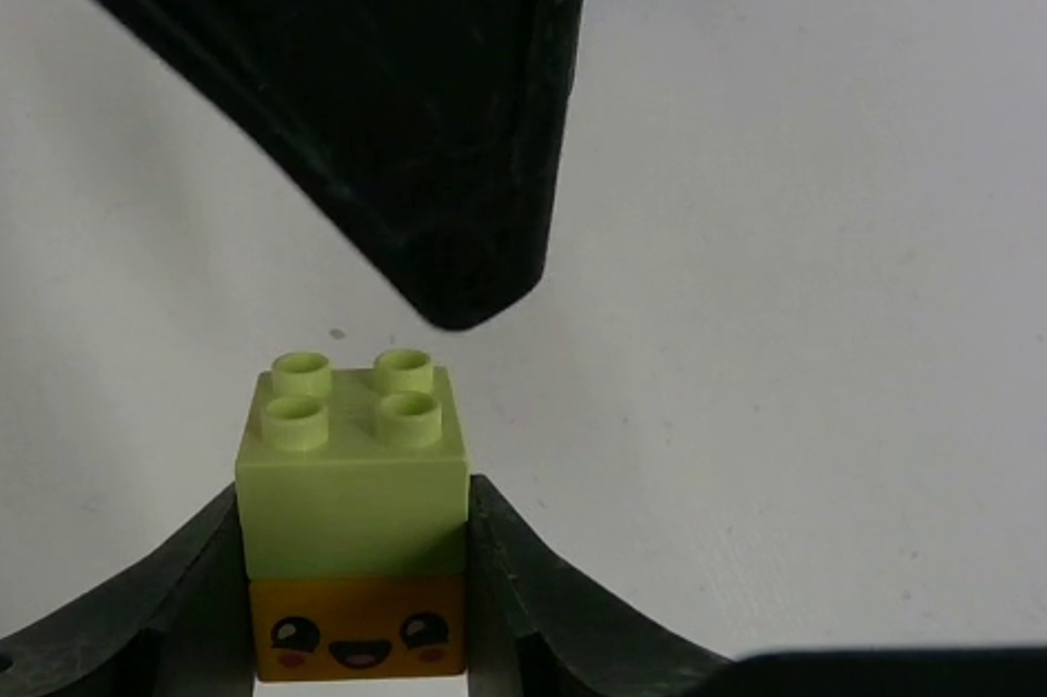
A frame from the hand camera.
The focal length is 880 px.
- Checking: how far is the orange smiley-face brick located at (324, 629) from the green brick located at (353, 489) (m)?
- 0.024 meters.
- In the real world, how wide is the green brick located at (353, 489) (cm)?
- 3.1 centimeters.
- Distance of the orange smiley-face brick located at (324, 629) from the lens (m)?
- 0.129 meters.
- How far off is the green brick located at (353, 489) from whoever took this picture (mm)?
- 121 millimeters.
